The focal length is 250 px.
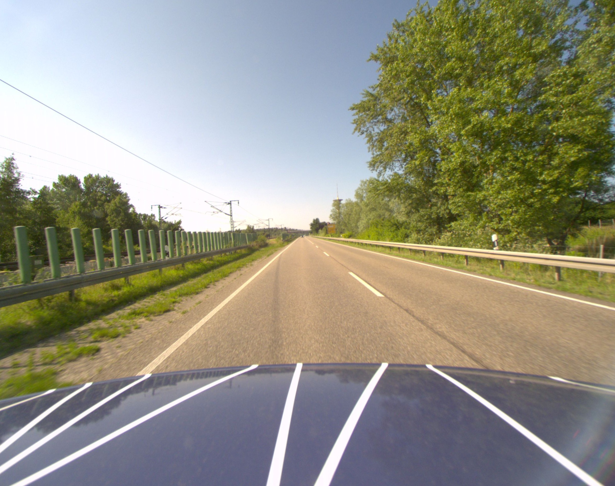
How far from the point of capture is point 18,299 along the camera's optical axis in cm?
468

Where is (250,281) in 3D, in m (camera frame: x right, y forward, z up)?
(-2.11, 9.15, -1.41)

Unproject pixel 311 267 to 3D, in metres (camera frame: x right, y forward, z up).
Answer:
(0.18, 12.88, -1.24)

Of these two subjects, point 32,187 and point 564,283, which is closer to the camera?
point 564,283

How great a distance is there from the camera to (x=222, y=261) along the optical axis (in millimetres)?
16451

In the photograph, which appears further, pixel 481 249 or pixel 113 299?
pixel 481 249

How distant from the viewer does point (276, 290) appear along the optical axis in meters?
7.63

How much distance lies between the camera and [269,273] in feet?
36.3

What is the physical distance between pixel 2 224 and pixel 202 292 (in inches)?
1609

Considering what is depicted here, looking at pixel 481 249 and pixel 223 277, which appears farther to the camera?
pixel 481 249

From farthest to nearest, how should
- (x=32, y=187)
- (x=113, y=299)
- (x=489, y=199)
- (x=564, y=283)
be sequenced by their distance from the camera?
(x=32, y=187) → (x=489, y=199) → (x=564, y=283) → (x=113, y=299)

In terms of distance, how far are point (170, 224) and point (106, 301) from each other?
7329 centimetres

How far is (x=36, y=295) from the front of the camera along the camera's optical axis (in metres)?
5.01

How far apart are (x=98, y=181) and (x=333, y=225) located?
68.8 metres

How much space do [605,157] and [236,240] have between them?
2412 cm

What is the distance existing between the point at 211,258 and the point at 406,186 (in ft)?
60.6

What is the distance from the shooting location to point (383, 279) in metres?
9.28

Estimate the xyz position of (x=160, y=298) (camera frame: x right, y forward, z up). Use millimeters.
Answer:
(-4449, 7539, -1668)

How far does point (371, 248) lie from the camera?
1064 inches

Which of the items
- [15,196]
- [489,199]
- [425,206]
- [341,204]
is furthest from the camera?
[341,204]

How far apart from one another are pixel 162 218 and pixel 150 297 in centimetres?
4185

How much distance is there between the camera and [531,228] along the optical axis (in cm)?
1502

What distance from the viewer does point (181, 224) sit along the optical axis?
74.3 meters
